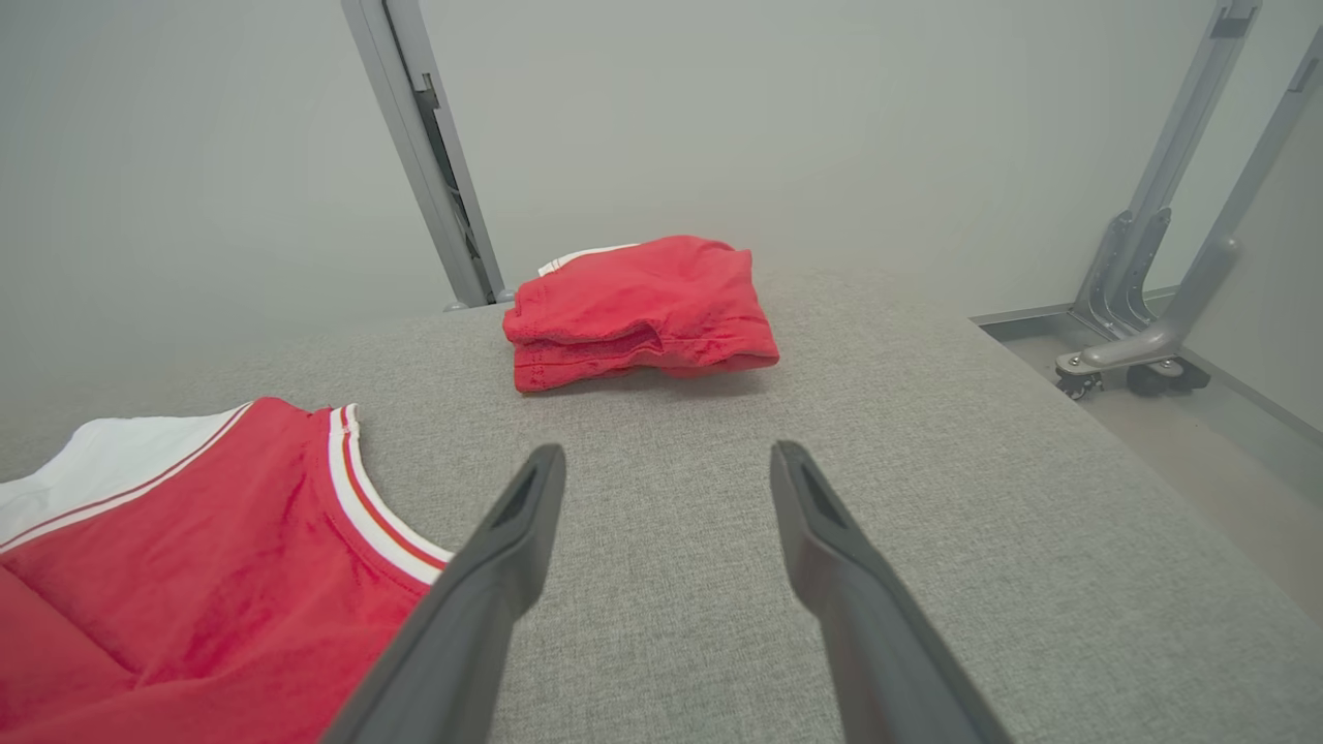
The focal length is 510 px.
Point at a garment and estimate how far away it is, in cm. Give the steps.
Location: (645, 306)
Edge pixels: (505, 330), (756, 296)
Apparent span = √((756 − 505)² + (330 − 296)²) = 253 px
Physical span ≈ 13.9 cm
Distance from the camera = focal length × physical span ÷ apparent span = 510 × 13.9 ÷ 253 = 28.0 cm
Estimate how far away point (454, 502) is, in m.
0.243
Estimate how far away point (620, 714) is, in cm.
16.9
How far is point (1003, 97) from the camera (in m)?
0.665
